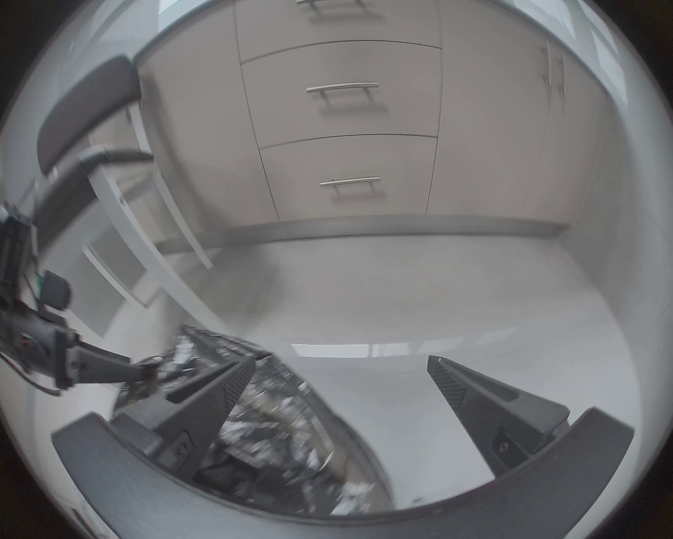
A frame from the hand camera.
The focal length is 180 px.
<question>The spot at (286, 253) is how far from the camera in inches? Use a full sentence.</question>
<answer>The spot at (286, 253) appears at a camera distance of 24.1 in.</answer>
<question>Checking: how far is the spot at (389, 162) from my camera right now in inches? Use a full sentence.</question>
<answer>The depth of the spot at (389, 162) is 16.1 in.</answer>
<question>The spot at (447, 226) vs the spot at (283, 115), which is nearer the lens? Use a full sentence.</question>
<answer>In this photo, of the spot at (447, 226) and the spot at (283, 115), the one closer to the camera is the spot at (283, 115).</answer>
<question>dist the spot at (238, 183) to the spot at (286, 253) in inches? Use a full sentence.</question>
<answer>In the real scene, the spot at (238, 183) and the spot at (286, 253) are separated by 10.7 in, point to point.</answer>
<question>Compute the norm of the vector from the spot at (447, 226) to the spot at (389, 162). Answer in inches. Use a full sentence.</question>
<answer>The segment joining the spot at (447, 226) and the spot at (389, 162) has a length of 13.6 in.</answer>
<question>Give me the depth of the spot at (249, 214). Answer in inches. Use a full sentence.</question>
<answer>From the lens, the spot at (249, 214) is about 20.9 in away.</answer>
